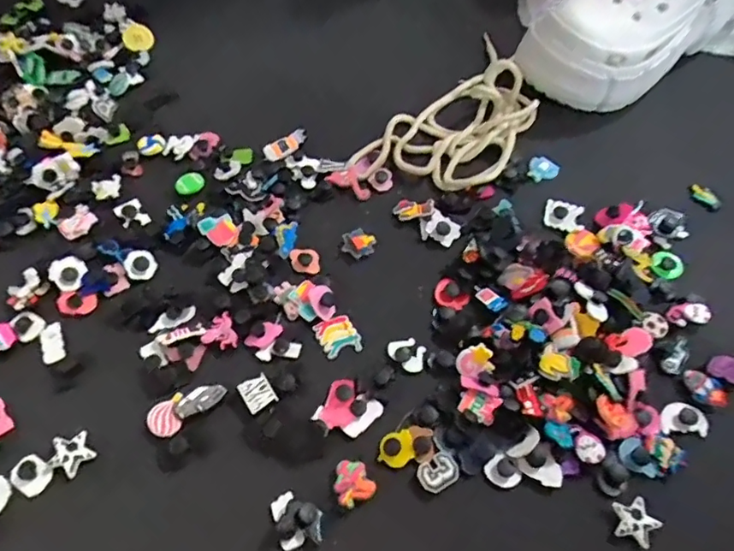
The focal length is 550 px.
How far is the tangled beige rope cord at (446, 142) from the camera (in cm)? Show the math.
Opposite edges: (345, 168), (490, 37)
True size ≈ 17.7 cm
Size in the image = √((490 − 345)² + (168 − 37)²) = 195 px
Depth = focal length × true size ÷ size in the image = 550 × 17.7 ÷ 195 = 49.9 cm
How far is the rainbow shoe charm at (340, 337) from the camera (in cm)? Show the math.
Opposite edges: (319, 344), (357, 331)
True size ≈ 3.0 cm
Size in the image = √((357 − 319)² + (344 − 331)²) = 40 px
Depth = focal length × true size ÷ size in the image = 550 × 3.0 ÷ 40 = 41.2 cm
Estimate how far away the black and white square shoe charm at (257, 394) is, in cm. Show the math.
Opposite edges: (246, 380), (263, 409)
True size ≈ 2.3 cm
Size in the image = √((263 − 246)² + (409 − 380)²) = 34 px
Depth = focal length × true size ÷ size in the image = 550 × 2.3 ÷ 34 = 37.2 cm
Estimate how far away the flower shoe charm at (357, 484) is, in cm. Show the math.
Opposite edges: (348, 460), (348, 509)
True size ≈ 3.2 cm
Size in the image = 509 − 460 = 49 px
Depth = focal length × true size ÷ size in the image = 550 × 3.2 ÷ 49 = 35.9 cm
